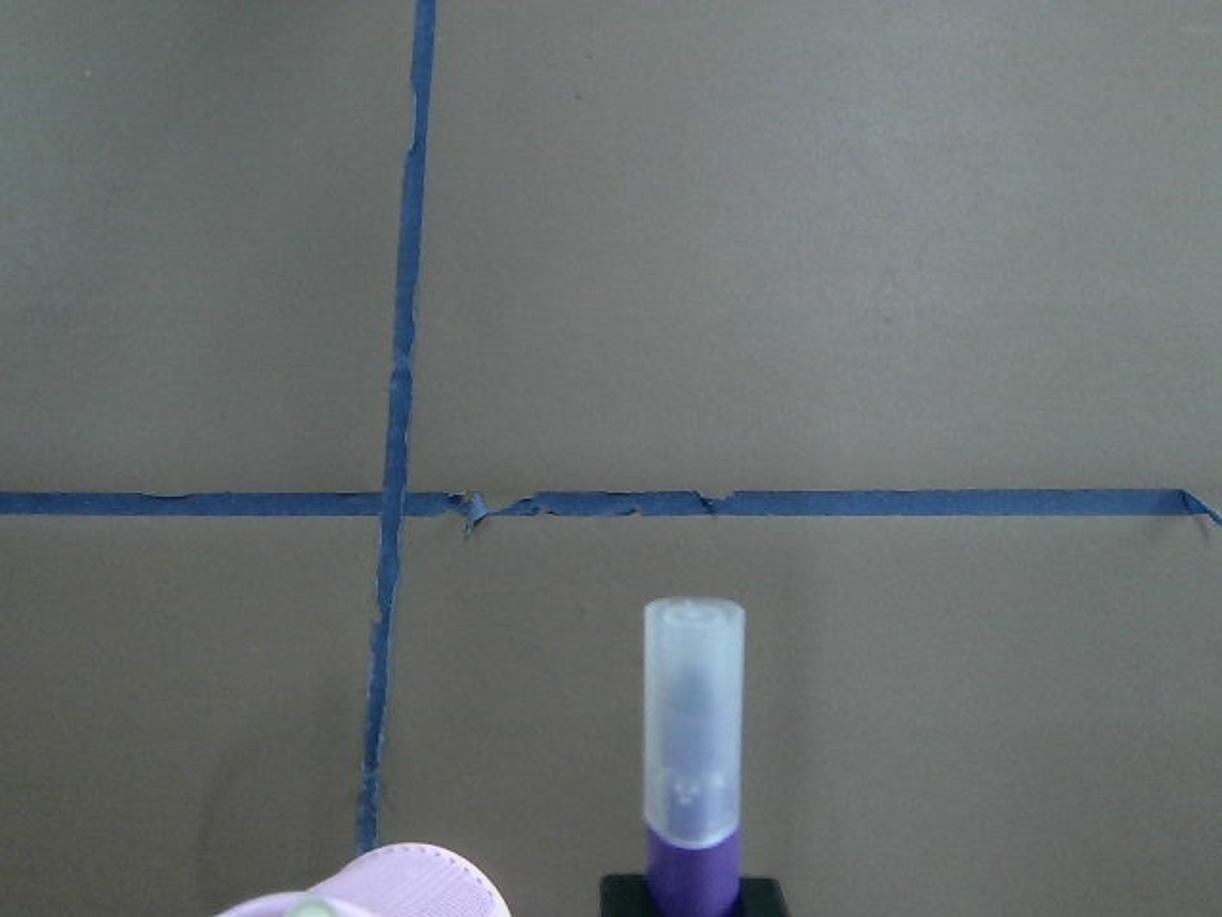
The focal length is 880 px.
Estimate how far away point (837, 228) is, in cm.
37.1
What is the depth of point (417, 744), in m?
0.34
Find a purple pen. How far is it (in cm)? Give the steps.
Location: (694, 635)
Edges: (644, 756), (739, 756)
Apparent size = 739 - 644 = 95 px
True size ≈ 1.4 cm
Depth = focal length · true size / apparent size = 880 · 1.4 / 95 = 13.0 cm
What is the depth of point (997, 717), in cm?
31.9
